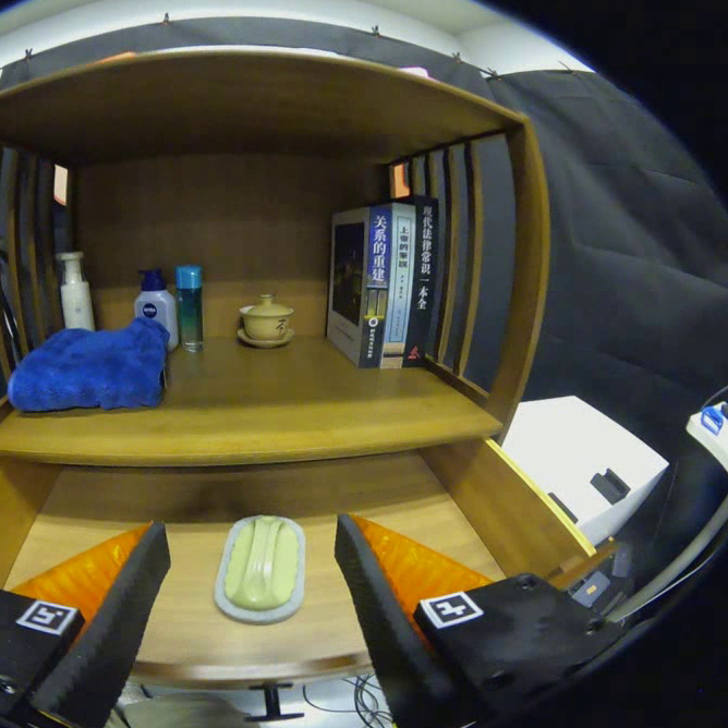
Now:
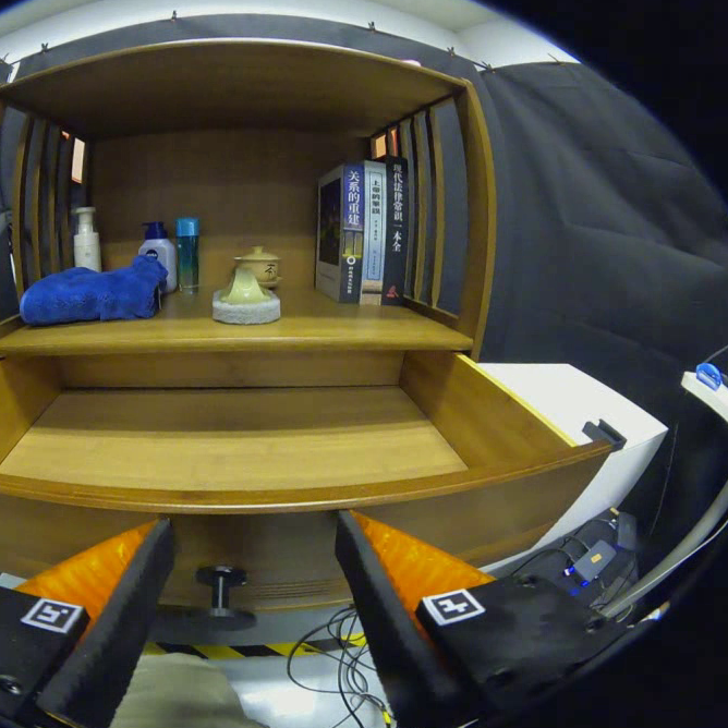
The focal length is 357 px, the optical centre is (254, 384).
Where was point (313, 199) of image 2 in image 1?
[326, 239]
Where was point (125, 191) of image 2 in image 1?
[116, 228]
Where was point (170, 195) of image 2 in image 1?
[166, 232]
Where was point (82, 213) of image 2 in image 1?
[68, 259]
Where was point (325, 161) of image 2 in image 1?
[339, 195]
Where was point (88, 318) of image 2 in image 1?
[87, 406]
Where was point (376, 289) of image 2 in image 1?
[398, 352]
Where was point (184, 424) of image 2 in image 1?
[201, 514]
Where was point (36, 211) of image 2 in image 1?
[13, 260]
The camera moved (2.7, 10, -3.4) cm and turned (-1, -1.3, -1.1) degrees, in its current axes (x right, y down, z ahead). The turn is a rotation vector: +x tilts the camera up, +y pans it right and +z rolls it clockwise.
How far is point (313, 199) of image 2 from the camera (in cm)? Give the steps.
In image 1: (326, 239)
Lens distortion: too large to triangulate
Depth ≈ 55.5 cm
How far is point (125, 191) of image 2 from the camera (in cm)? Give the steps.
In image 1: (116, 228)
Lens distortion: too large to triangulate
Depth ≈ 51.8 cm
